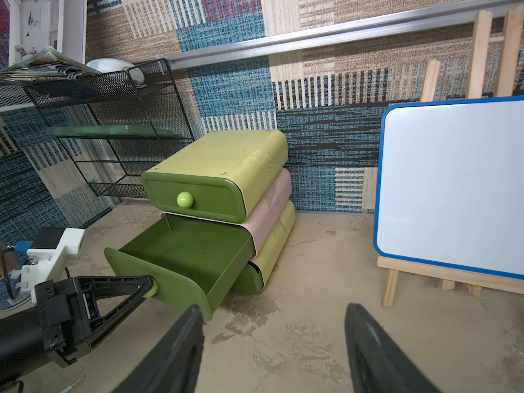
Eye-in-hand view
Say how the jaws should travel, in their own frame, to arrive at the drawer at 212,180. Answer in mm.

Left: 93 mm, down: 48 mm, forward: 235 mm.

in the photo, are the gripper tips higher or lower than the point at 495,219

Lower.

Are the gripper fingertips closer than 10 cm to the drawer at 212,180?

No.

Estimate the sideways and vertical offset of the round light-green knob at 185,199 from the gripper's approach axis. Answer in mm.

Left: 142 mm, down: 82 mm.

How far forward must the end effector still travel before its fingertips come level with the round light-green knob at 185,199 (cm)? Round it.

25 cm.

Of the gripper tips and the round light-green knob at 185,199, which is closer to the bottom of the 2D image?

The gripper tips.

